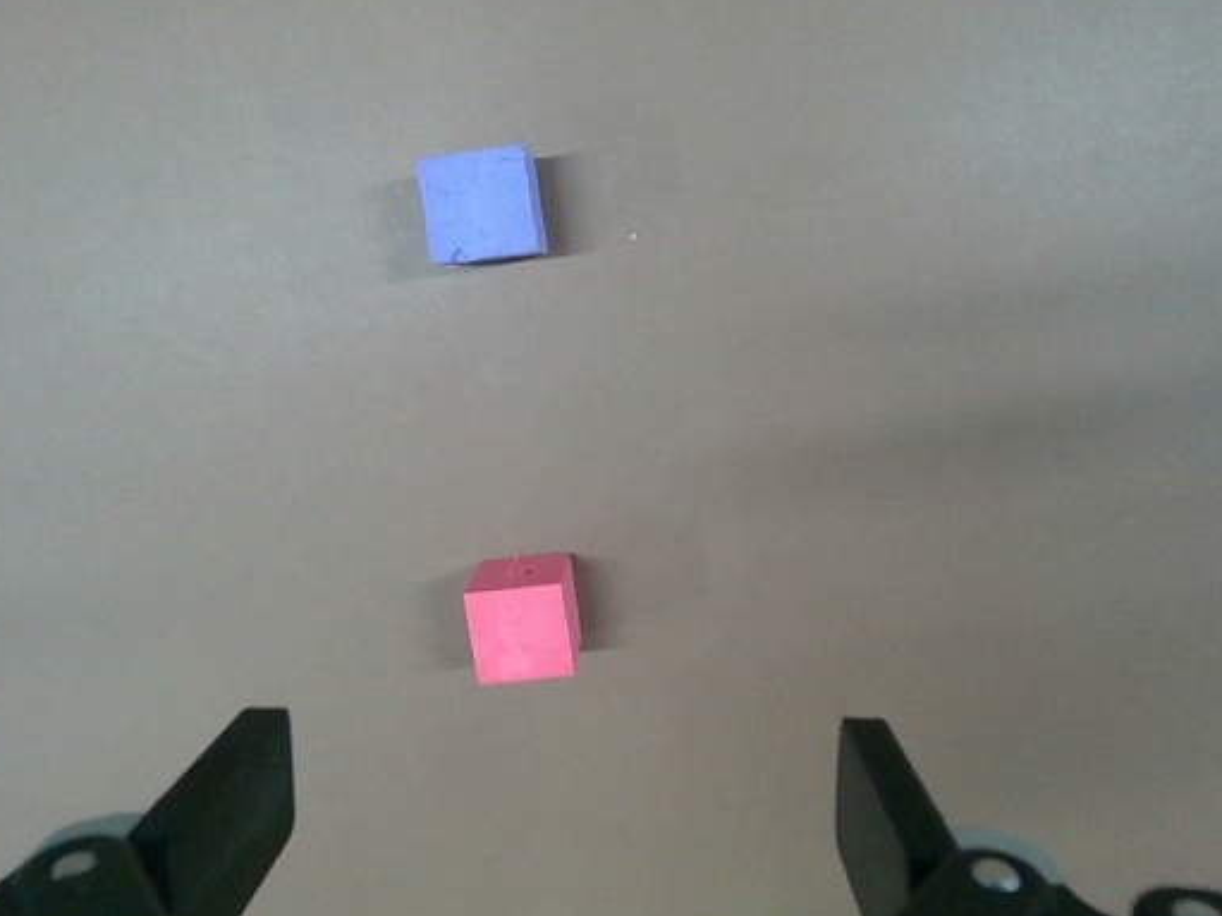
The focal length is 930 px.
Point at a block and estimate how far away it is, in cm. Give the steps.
Location: (481, 199)
Endpoints: (427, 213), (538, 198)
Apparent size = √((538 - 427)² + (213 - 198)²) = 112 px
Actual size ≈ 6.3 cm
Depth = focal length · actual size / apparent size = 930 · 6.3 / 112 = 52.3 cm
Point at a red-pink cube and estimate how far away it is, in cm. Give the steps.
Location: (524, 613)
Endpoints: (516, 557), (529, 678)
Apparent size = √((529 - 516)² + (678 - 557)²) = 122 px
Actual size ≈ 7.6 cm
Depth = focal length · actual size / apparent size = 930 · 7.6 / 122 = 57.9 cm
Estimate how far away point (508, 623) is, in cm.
55.5
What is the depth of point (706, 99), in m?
0.56
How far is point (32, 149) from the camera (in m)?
0.57
